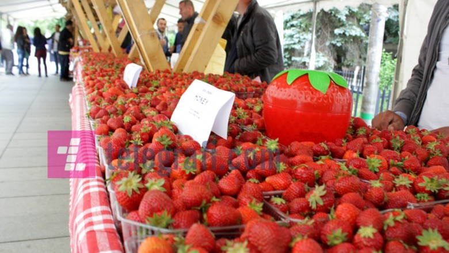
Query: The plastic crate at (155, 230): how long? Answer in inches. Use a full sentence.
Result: Measured end to end, the plastic crate at (155, 230) is approximately 6.8 in.
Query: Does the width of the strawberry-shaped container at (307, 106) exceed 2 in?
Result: yep
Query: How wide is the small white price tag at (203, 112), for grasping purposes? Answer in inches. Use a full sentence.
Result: Measured across, the small white price tag at (203, 112) comes to 3.6 in.
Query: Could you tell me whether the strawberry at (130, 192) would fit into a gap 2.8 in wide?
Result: yep
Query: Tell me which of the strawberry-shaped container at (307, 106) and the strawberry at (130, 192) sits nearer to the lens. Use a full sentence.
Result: Of the two, the strawberry-shaped container at (307, 106) and the strawberry at (130, 192), the one nearest the camera is the strawberry.
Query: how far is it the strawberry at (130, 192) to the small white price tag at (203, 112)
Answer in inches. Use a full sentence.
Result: distance from the strawberry at (130, 192) to the small white price tag at (203, 112) is roughly 9.9 in
